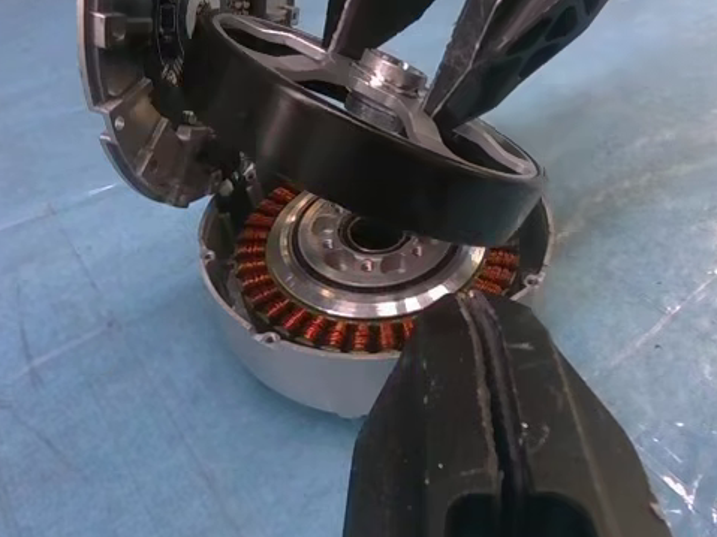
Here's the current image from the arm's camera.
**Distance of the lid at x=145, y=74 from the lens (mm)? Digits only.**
125

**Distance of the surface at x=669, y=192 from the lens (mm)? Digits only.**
207

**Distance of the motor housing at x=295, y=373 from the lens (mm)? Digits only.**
137

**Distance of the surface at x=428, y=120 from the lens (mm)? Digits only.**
118

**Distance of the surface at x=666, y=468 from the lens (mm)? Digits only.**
137

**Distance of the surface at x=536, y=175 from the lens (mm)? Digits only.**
116

